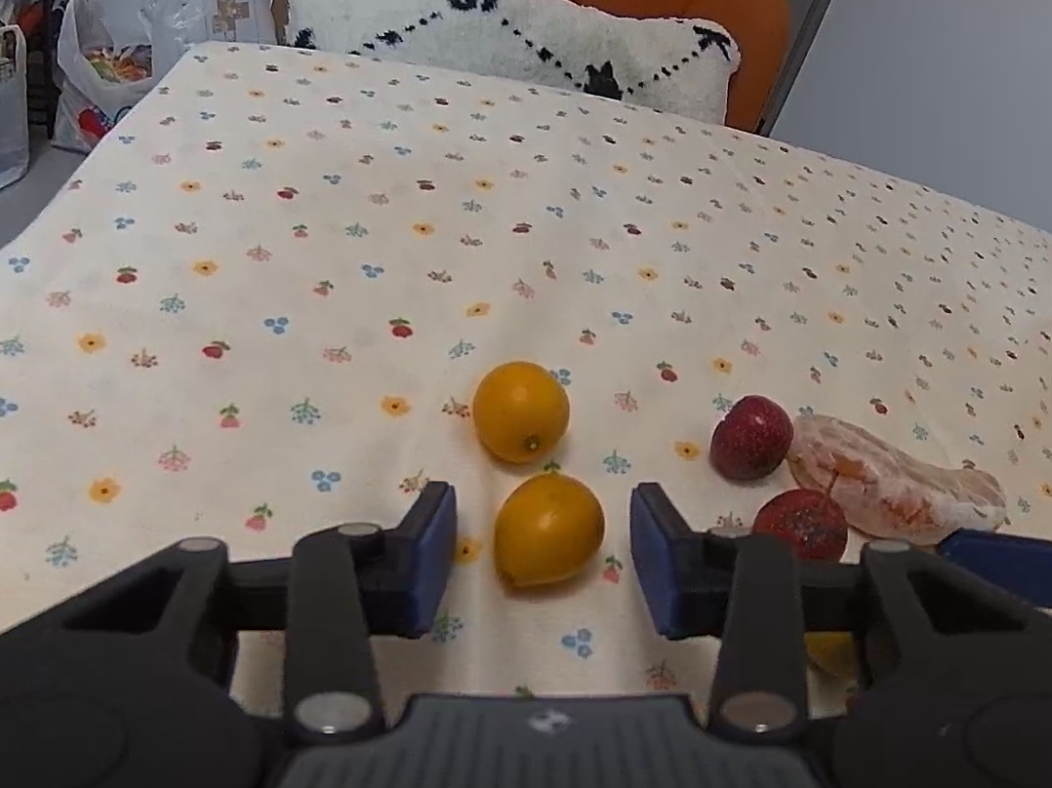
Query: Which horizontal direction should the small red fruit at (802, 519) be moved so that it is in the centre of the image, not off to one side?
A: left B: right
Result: A
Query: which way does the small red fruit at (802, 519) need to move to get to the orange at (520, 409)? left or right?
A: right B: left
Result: B
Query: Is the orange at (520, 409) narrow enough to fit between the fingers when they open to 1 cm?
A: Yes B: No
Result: B
